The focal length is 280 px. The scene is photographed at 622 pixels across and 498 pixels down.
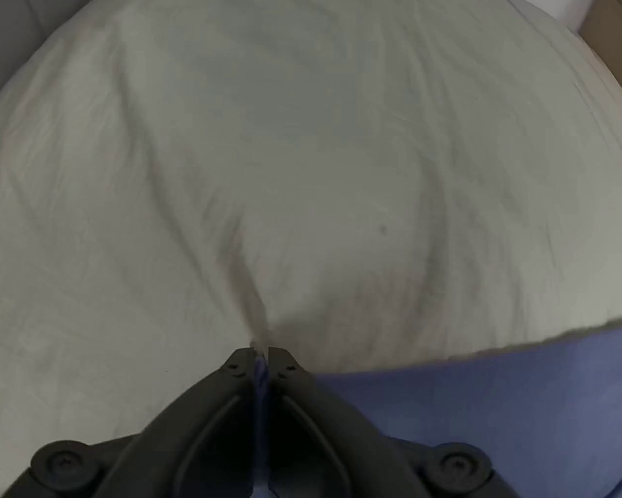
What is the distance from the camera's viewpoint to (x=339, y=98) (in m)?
0.16

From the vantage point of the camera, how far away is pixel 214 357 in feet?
0.35

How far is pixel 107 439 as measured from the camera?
86 mm

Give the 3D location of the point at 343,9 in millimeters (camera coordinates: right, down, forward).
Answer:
(46, -243, 218)

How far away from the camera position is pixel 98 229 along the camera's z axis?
0.12 meters

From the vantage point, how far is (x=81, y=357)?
0.10 metres

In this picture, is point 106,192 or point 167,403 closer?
point 167,403

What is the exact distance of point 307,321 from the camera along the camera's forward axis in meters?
0.12

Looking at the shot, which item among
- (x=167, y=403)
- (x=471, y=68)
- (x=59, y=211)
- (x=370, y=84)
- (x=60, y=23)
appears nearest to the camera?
(x=167, y=403)

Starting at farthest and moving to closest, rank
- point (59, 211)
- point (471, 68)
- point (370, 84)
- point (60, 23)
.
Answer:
point (60, 23)
point (471, 68)
point (370, 84)
point (59, 211)

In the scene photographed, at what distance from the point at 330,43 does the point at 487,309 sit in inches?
8.53

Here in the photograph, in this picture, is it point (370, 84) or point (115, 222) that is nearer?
point (115, 222)

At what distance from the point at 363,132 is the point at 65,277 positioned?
187 mm

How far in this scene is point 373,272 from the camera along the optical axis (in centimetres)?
12.4

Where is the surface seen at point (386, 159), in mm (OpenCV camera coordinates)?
(43, -48, 146)

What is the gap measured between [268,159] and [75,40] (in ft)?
1.23

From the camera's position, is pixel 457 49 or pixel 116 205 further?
pixel 457 49

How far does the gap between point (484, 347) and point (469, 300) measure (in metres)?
0.02

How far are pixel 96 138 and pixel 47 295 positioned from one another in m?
0.11

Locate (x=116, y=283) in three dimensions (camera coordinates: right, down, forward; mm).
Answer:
(-93, 18, 112)

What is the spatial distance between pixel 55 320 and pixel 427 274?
19.0 cm

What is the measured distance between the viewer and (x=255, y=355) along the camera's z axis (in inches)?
4.05

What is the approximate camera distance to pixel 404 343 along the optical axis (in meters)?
0.11
